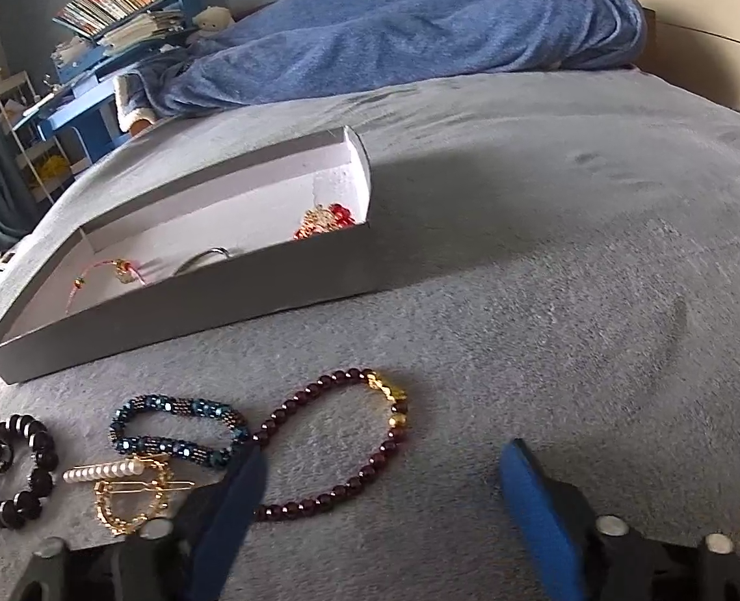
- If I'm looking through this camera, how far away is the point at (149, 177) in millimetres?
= 552
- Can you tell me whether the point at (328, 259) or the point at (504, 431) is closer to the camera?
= point at (504, 431)
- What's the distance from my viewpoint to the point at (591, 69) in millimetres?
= 717
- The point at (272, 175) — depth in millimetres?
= 333
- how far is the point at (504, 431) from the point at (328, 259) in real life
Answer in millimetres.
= 104
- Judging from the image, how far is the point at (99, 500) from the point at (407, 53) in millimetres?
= 959
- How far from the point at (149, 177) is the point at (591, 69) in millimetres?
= 935
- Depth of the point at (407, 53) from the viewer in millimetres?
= 796
